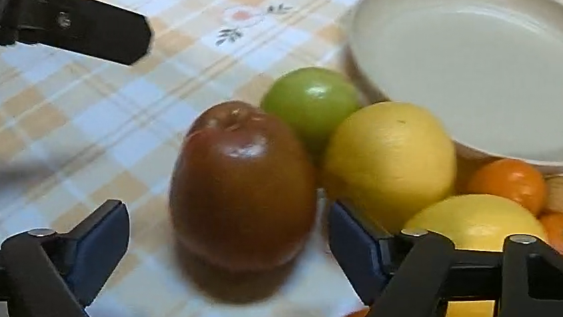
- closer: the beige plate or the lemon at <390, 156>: the lemon
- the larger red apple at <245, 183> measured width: 58 millimetres
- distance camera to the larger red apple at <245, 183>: 172 millimetres
